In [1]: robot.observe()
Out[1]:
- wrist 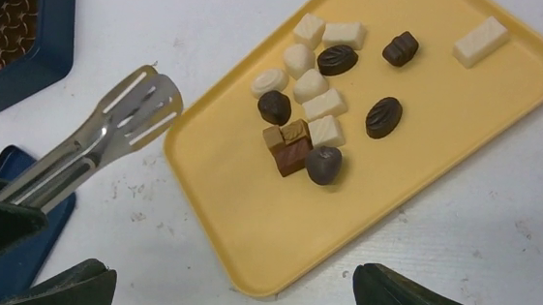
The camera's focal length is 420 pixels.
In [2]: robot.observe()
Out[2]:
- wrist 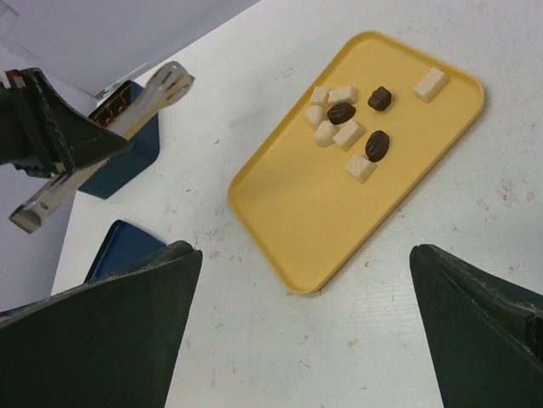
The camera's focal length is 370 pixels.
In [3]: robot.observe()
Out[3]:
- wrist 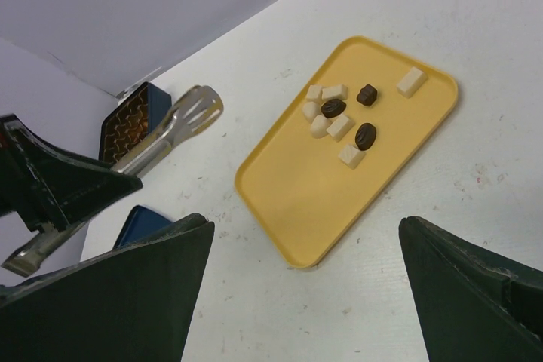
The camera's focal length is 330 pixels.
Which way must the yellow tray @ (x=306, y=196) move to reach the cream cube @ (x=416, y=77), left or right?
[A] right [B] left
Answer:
[A]
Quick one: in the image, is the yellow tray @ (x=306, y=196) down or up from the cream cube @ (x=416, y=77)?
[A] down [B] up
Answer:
[A]
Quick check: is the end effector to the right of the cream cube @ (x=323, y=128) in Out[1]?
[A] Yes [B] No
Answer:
[B]
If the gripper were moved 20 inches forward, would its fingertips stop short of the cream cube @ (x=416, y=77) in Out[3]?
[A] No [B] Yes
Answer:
[A]
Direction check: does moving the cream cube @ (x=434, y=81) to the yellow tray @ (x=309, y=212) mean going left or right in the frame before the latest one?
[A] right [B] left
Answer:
[B]
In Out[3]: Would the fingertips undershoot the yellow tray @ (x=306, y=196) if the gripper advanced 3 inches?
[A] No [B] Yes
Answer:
[B]
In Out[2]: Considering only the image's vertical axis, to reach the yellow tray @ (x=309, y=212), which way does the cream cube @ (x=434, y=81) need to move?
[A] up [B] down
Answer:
[B]
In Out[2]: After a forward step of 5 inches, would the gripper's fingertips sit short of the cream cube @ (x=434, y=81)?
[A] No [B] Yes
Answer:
[B]
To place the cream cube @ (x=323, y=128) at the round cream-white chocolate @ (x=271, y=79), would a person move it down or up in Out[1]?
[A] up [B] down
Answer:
[A]
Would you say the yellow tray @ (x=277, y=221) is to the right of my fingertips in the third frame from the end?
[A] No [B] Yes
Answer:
[B]
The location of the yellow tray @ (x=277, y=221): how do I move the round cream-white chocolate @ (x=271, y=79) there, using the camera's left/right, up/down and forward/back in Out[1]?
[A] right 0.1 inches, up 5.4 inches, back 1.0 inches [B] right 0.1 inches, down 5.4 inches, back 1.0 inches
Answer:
[B]
